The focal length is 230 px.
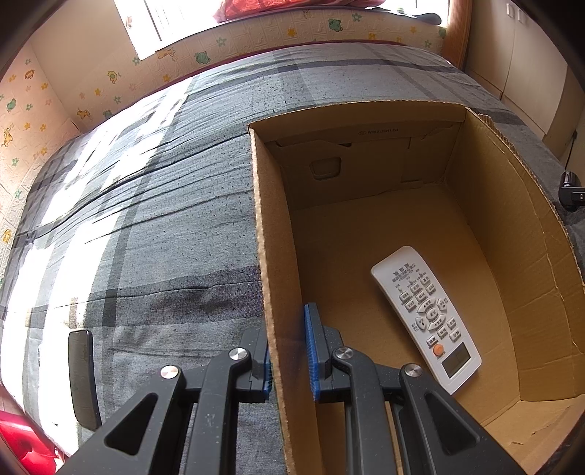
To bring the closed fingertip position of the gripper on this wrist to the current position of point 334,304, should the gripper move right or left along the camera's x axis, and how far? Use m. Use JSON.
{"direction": "right", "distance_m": 0.040}

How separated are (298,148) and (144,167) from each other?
0.37 m

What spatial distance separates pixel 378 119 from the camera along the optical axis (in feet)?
0.51

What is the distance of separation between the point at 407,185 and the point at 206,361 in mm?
283

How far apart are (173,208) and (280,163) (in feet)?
0.61

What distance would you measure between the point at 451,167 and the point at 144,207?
1.438 ft

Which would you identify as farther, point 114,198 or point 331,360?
point 114,198

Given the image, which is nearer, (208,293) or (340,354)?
(340,354)

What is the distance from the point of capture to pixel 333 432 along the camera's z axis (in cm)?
13.8

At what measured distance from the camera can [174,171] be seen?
1.098 feet

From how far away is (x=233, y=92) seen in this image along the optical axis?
447 millimetres

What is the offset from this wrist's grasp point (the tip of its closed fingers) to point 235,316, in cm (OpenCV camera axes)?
(-4.9, 2.5, 6.9)

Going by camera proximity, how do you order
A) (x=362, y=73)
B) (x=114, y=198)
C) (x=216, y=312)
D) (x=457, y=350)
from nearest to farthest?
(x=457, y=350) < (x=216, y=312) < (x=114, y=198) < (x=362, y=73)

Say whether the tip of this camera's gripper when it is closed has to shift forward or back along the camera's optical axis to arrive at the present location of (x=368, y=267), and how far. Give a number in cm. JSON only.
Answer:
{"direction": "forward", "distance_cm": 6.8}

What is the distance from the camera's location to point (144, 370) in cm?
18.2

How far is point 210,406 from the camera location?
0.169 feet

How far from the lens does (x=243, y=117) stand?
1.209 ft

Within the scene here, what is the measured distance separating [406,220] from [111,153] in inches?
28.80

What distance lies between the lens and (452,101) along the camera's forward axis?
0.32m

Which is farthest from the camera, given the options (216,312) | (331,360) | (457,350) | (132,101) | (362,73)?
(132,101)

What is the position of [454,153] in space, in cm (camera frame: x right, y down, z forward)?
(18.7, -11.3, 18.5)

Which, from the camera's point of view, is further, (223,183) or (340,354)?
(223,183)

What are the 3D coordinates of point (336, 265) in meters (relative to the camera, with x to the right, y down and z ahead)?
(0.044, 0.012, 0.206)

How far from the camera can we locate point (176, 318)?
20.7 cm

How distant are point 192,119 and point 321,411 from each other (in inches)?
22.41

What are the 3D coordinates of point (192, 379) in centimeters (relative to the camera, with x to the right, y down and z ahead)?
(-3.5, 4.6, 6.6)

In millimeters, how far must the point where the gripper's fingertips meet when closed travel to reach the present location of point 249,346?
48
